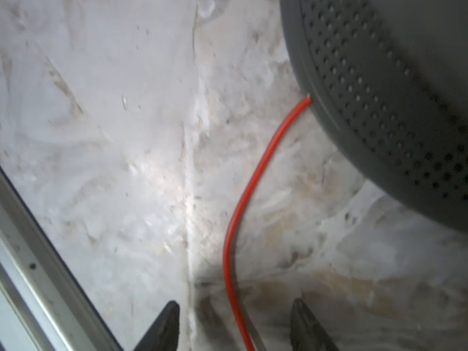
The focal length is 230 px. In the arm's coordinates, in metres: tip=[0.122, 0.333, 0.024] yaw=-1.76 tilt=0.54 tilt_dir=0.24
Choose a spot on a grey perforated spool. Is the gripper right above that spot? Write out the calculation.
Grey perforated spool: at (418, 141)
Spot straight below the gripper: (235, 302)
Gap right in the picture ≈ 0.070 m
Gap up in the picture ≈ 0.063 m
Picture right, in the arm's axes = (cos(yaw), sin(yaw)) = (cos(-1.76), sin(-1.76)) = (-0.188, -0.982)
Picture up, in the arm's axes = (-sin(yaw), cos(yaw)) = (0.982, -0.188)
Move = gap right × picture right + gap up × picture up = 0.070 × (-0.188, -0.982) + 0.063 × (0.982, -0.188) = (0.049, -0.081) m
New position = tip + move = (0.122, 0.333) + (0.049, -0.081) = (0.171, 0.252) m
Distance to move = √(0.049² + (-0.081)²) = 0.095 m
Lined up (within 0.02 m)? 0.095 ≥ 0.02, so no
